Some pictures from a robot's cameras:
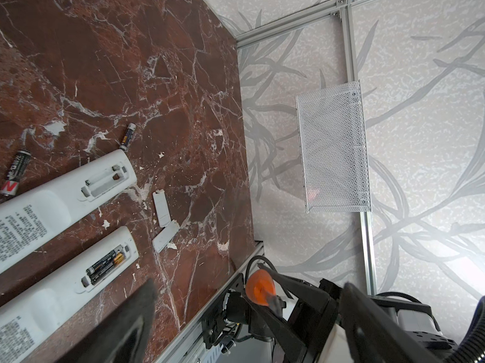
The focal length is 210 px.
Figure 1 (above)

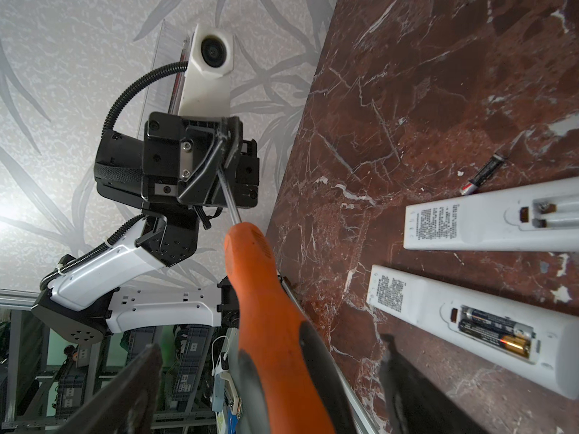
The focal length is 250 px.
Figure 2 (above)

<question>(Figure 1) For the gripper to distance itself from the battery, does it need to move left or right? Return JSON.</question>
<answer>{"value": "right"}</answer>
